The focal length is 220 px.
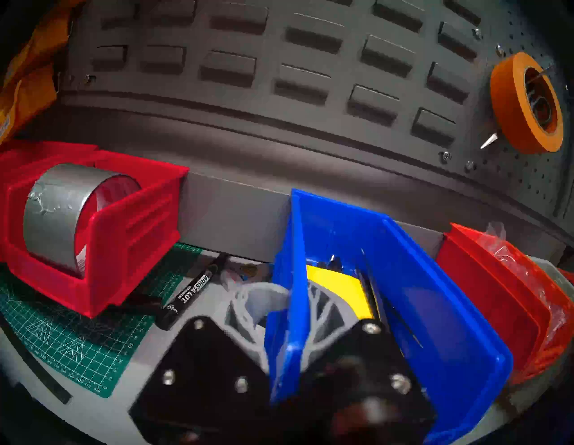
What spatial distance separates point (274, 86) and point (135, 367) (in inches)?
11.62

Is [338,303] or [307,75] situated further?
[307,75]

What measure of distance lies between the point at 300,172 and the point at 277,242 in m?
0.134

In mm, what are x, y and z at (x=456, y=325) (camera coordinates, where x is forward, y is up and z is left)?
(100, -54, -90)

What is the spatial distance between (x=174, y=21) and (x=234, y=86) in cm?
9.6

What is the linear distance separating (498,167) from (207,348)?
1.125ft

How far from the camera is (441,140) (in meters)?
0.215

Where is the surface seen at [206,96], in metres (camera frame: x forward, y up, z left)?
(0.205, 0.128, 0.080)

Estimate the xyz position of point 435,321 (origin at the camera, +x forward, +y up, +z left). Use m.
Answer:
(0.115, -0.057, -0.087)

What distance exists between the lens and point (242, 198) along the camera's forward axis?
215 millimetres

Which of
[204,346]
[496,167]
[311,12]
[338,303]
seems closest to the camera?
[204,346]

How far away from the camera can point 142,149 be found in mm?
305

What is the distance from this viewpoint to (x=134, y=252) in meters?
0.151

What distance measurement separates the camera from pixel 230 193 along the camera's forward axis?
0.213 meters

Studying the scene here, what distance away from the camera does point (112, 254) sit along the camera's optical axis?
12.2cm

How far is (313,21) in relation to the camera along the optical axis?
0.568ft

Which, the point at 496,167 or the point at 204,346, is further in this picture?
the point at 496,167

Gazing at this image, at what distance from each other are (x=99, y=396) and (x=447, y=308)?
0.867 feet

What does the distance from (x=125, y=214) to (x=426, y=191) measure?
0.348 meters

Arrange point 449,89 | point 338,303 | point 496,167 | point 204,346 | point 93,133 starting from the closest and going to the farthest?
point 204,346
point 338,303
point 449,89
point 496,167
point 93,133

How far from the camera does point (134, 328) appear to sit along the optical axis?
0.667 ft

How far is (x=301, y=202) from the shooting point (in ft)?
0.709

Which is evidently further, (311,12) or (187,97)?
(187,97)
